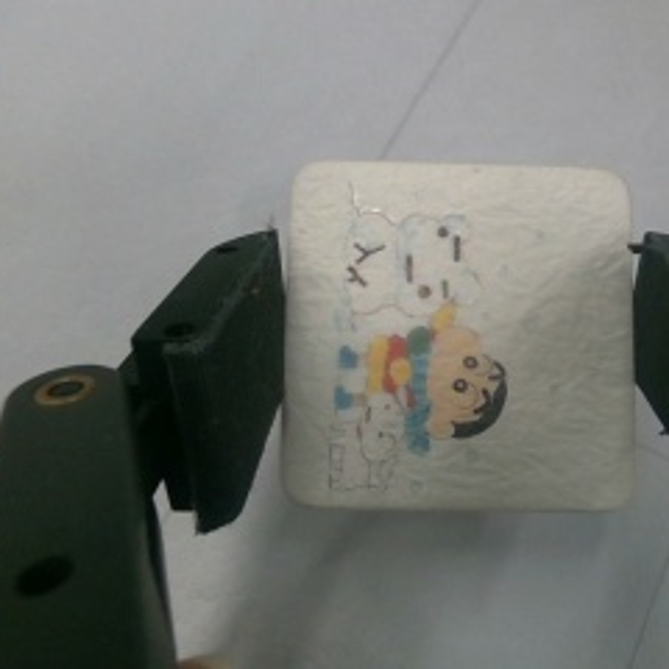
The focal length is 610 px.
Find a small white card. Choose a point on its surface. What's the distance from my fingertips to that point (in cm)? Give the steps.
Where the fingertips would meet: pixel (445, 308), depth ≈ 10.8 cm
Small white card: pixel (461, 400), depth ≈ 8.8 cm
Ahead = object depth - fingertip depth = 8.8 - 10.8 = -2.0 cm
Right of the fingertips ≈ 0.2 cm
Down from the fingertips ≈ 1.4 cm
Straight-line distance = sqrt(ahead^2 + right^2 + down^2) = sqrt((-2.0)^2 + 0.2^2 + 1.4^2) = 2.4 cm
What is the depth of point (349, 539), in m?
0.117
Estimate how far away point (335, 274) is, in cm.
8.9
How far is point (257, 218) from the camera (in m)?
0.135
